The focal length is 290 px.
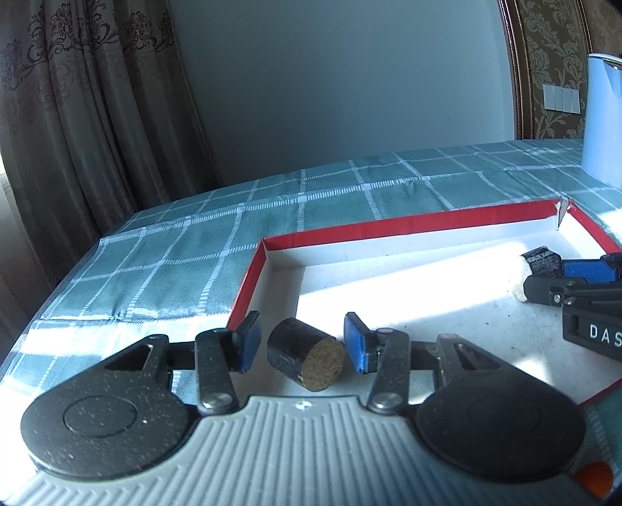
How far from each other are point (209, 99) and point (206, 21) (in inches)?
13.76

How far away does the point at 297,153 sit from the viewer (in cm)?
110.0

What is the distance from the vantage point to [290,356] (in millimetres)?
135

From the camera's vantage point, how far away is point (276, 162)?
1141 millimetres

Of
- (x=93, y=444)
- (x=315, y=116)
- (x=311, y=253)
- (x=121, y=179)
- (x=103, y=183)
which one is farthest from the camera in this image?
(x=315, y=116)

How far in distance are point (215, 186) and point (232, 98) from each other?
15.82 inches

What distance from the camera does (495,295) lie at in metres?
0.182

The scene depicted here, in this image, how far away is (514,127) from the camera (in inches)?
28.63

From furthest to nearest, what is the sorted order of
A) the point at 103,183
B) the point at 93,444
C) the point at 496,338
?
the point at 103,183, the point at 496,338, the point at 93,444

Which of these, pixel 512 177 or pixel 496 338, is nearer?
pixel 496 338

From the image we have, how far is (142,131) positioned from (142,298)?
747mm

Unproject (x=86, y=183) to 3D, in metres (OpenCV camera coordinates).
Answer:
(-0.595, -0.172, 0.616)

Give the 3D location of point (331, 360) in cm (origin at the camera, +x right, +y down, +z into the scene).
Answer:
(1.4, 5.8, 13.9)

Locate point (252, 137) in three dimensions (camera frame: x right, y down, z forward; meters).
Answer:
(-0.208, -0.441, 1.104)

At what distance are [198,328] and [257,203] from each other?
0.753ft

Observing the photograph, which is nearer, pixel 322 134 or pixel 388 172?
pixel 388 172

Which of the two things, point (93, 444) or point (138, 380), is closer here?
point (93, 444)

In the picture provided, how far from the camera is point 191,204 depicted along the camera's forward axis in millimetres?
511

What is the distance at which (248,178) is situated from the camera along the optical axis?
1211mm

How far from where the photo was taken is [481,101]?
787mm

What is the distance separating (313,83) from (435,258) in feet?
3.038

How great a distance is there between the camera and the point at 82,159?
583mm

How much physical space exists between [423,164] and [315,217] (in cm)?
22.7
